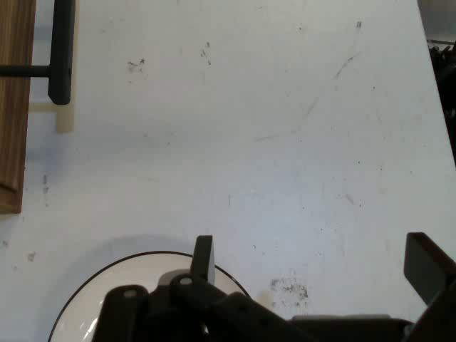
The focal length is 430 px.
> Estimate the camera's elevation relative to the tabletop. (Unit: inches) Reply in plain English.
The camera is at 16.2 inches.
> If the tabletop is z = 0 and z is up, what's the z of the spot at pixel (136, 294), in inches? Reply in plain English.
It's 11.3 inches up.
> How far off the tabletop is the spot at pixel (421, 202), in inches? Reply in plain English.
It's 0.0 inches up.
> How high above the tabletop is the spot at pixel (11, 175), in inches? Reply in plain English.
Its height is 1.2 inches.
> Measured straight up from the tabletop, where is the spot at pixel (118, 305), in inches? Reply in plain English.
It's 11.4 inches up.
